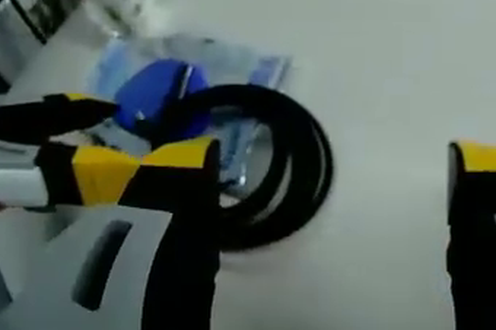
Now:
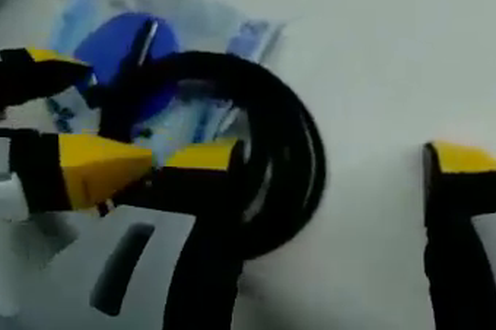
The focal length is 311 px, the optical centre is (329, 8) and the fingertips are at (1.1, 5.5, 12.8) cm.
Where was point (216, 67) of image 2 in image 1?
[243, 95]
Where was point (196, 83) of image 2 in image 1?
[226, 109]
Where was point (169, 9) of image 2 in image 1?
[196, 54]
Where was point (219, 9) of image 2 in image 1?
[240, 51]
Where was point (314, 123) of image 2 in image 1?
[323, 131]
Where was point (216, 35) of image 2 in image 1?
[238, 71]
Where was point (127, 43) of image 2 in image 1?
[166, 84]
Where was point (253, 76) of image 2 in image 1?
[270, 99]
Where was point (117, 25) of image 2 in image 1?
[152, 71]
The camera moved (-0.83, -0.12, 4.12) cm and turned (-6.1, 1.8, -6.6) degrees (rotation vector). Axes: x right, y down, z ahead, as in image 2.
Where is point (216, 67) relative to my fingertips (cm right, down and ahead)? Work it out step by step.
Match in image 1: (243, 95)
Lens distortion: too large to triangulate
Depth: about 13.6 cm
Right of the camera: about -5.2 cm
Down from the camera: about 2.8 cm
Offset = (right, down, depth) - fingertips = (-5.2, 2.8, 13.6) - (1.1, 5.5, 12.8) = (-6.3, -2.7, 0.8) cm
Between the fingers? no
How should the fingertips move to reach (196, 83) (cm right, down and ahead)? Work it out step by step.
Match in image 1: (226, 109)
Lens distortion: too large to triangulate
Depth: about 14.4 cm
Right of the camera: about -6.7 cm
Down from the camera: about 3.8 cm
Offset = (right, down, depth) - fingertips = (-6.7, 3.8, 14.4) - (1.1, 5.5, 12.8) = (-7.8, -1.7, 1.6) cm
Between the fingers? no
